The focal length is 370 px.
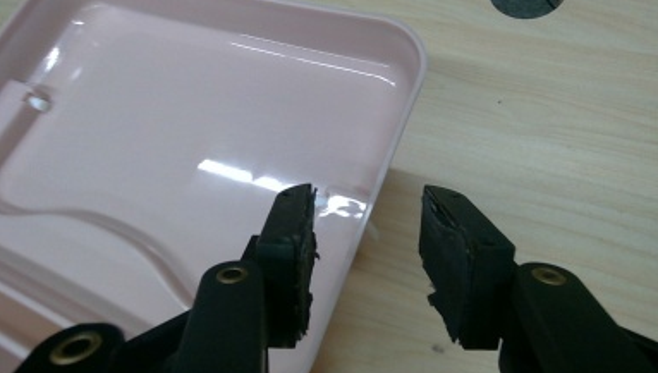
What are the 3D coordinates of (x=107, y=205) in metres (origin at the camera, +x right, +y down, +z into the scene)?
(-0.104, 0.009, 0.177)

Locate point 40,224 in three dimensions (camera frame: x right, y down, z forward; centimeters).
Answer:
(-13.2, 1.7, 17.1)

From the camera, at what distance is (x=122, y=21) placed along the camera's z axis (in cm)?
21.5

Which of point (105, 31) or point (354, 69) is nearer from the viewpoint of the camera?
point (354, 69)

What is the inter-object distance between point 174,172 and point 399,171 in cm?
13.4

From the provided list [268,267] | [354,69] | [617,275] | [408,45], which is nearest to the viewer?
[268,267]

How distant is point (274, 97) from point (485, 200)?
0.453 ft

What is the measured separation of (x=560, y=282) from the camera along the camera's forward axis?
66 mm

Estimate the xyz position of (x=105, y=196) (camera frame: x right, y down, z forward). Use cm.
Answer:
(-10.6, 0.5, 17.9)

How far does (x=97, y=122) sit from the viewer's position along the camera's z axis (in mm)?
196

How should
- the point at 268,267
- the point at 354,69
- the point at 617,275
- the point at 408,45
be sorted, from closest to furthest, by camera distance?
the point at 268,267 → the point at 408,45 → the point at 354,69 → the point at 617,275

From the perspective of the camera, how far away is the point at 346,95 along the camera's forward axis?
0.172m

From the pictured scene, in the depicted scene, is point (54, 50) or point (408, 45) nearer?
point (408, 45)

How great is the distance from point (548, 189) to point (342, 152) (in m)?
0.134

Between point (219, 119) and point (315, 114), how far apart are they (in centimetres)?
4.9

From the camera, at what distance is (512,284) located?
6.9 centimetres

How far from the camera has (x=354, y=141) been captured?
16.5 cm

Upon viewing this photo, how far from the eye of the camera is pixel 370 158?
16.1 centimetres

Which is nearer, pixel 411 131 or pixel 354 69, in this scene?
pixel 354 69

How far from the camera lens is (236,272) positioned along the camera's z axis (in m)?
0.071

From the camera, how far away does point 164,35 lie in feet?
0.681

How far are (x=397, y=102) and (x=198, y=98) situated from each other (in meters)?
0.101
